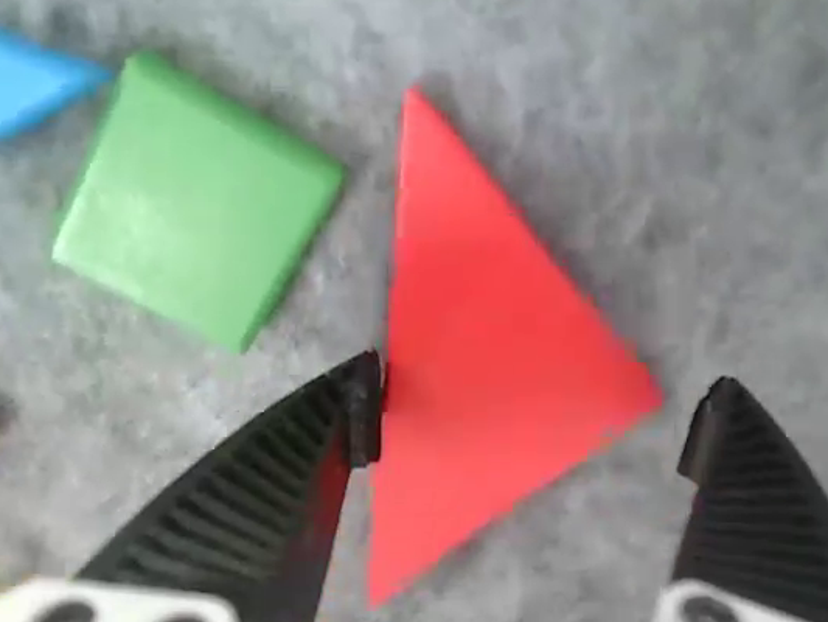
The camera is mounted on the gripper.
[request] Which direction must the green square be moved, horizontally, to be centred in the photograph?
[reply] right
[request] The green square stays where it is. Does the red triangle need to be moved left or right to reach it?
[reply] left
[request] To drag the red triangle across to the green square, does it go up or down in the image?
[reply] up
[request] Does the width of the green square exceed 2.6in?
[reply] nope
